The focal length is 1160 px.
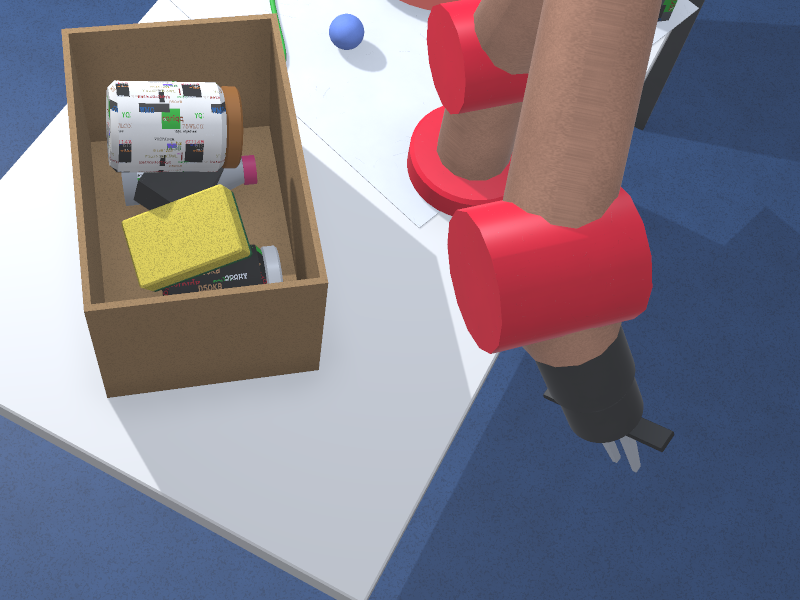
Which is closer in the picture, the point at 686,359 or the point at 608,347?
the point at 608,347

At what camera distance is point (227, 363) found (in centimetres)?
107.2

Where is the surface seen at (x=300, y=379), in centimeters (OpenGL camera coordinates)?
(-9.6, -7.6, -111.7)

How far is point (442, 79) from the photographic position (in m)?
1.10

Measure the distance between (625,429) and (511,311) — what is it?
8.53 inches

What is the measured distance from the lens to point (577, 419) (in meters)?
0.92

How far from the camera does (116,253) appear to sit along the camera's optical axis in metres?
1.16

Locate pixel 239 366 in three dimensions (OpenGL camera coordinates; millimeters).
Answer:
(-149, -62, -1082)

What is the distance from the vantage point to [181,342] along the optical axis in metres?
1.02

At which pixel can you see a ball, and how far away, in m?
[346,31], 1.287 m

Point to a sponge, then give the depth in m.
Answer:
[186, 238], 1.026 m

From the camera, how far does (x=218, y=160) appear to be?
105.4cm

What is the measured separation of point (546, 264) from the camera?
0.77 m

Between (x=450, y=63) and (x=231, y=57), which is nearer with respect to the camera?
(x=450, y=63)

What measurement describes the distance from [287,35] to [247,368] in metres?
0.43

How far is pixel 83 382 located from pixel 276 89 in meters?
0.34

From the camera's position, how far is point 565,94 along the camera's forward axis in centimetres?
76.7

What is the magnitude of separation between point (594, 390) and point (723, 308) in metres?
1.15
